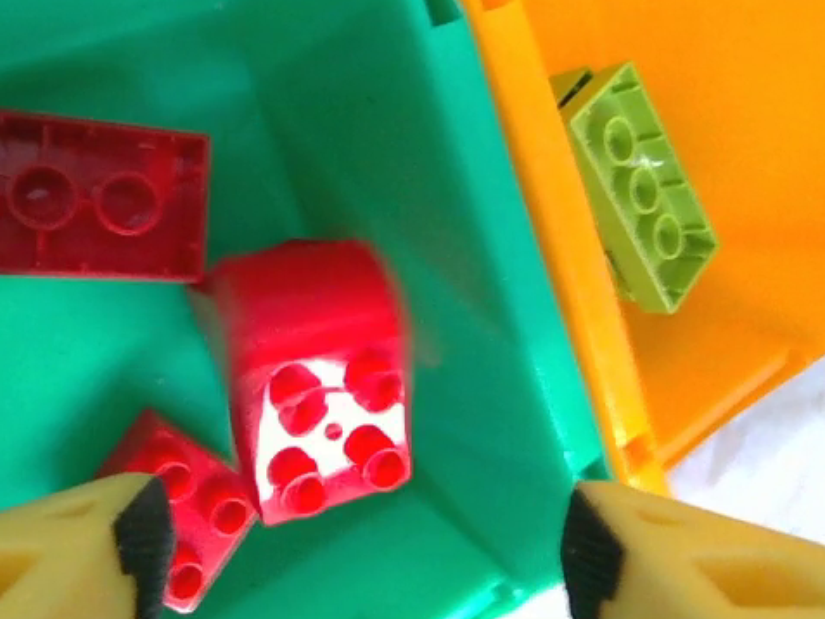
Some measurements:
Question: Follow the gripper's pointing line: does it get within 2.3 centimeters of the green bin at [473, 189]? (yes/no)
Answer: No

Question: In this image, is the red brick at [319, 379] less than 6 centimeters from the tips of the fingers? (yes/no)
Answer: Yes

